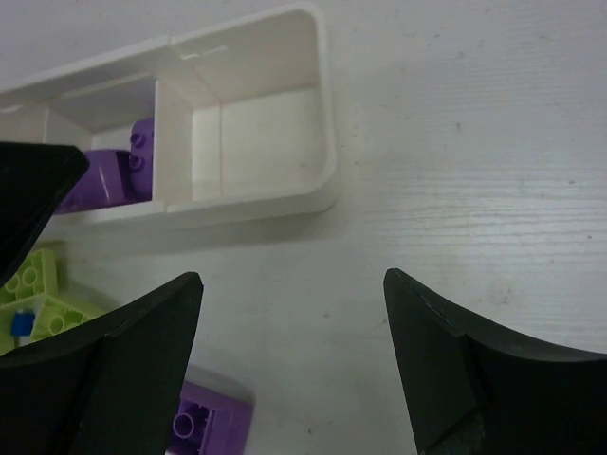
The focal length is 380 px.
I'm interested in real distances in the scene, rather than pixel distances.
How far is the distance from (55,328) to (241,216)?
0.15 meters

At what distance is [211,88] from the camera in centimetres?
23.7

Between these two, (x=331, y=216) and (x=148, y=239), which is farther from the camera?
(x=148, y=239)

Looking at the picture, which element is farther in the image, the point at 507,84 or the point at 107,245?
the point at 107,245

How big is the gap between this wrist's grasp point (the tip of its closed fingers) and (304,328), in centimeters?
7.6

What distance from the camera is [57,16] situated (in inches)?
12.67

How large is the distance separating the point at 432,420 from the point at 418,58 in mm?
202

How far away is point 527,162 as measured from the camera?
19.7 centimetres

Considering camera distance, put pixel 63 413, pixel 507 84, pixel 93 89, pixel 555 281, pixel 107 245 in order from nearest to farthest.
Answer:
1. pixel 63 413
2. pixel 555 281
3. pixel 507 84
4. pixel 93 89
5. pixel 107 245

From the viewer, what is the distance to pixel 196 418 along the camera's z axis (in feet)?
0.67

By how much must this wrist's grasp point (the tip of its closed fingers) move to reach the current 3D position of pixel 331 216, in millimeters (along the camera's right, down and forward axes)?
(21, -27, 73)

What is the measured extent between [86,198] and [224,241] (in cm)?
8.2

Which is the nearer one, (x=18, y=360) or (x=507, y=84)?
(x=18, y=360)

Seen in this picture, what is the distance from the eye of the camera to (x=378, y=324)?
20.5 centimetres

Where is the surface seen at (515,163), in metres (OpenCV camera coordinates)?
(0.112, -0.036, 0.198)

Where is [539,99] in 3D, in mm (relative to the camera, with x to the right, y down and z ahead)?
(126, -71, 200)

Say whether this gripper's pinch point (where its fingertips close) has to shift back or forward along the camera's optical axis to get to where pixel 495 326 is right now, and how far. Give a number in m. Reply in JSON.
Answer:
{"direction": "back", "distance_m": 0.061}

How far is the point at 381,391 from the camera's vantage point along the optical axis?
0.651 feet

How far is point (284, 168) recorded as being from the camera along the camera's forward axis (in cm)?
23.5

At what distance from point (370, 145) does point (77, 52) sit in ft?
0.86

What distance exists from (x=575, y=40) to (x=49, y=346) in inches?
10.48

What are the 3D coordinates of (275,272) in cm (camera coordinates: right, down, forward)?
(-1.8, 2.5, 22.6)

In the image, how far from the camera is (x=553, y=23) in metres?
0.20

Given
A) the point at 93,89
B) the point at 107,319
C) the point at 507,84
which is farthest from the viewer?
the point at 93,89

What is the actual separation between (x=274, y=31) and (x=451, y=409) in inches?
7.33

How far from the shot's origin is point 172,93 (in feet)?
0.77

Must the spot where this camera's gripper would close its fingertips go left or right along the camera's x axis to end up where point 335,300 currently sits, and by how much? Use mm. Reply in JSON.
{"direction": "right", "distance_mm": 22}
